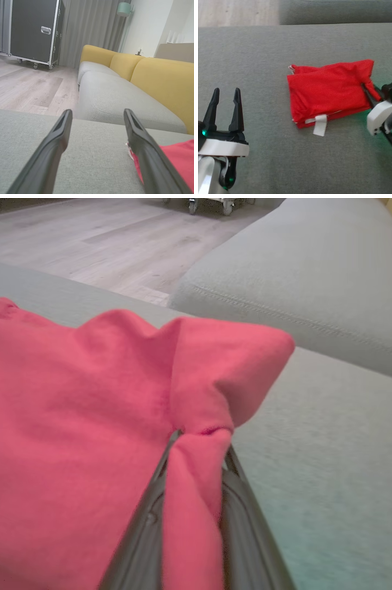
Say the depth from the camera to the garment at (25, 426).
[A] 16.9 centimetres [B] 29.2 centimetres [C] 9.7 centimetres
C
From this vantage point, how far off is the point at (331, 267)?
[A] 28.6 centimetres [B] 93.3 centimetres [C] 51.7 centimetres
C
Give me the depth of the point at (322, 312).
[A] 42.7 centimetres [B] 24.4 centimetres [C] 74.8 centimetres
A
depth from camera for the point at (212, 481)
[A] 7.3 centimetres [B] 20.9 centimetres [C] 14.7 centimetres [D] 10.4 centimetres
A
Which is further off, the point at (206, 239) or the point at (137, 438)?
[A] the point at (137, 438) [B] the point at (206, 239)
B
